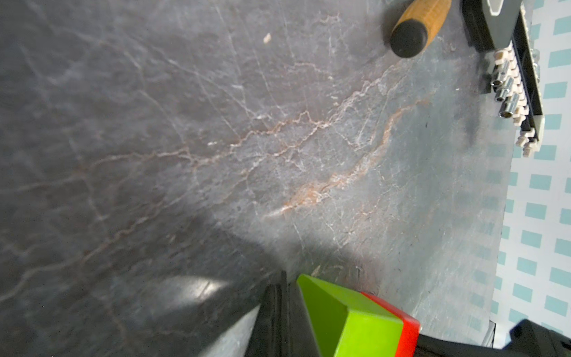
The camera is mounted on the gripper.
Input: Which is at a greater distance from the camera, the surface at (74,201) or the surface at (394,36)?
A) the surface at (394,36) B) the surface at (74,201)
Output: A)
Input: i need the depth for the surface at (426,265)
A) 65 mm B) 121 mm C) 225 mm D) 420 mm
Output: C)
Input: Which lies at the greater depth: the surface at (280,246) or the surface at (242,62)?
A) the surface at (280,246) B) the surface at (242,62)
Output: A)
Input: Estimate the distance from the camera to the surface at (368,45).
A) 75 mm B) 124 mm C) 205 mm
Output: B)
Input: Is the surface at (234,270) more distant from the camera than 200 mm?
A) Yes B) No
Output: B)
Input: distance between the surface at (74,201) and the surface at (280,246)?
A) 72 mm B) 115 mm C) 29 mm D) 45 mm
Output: A)
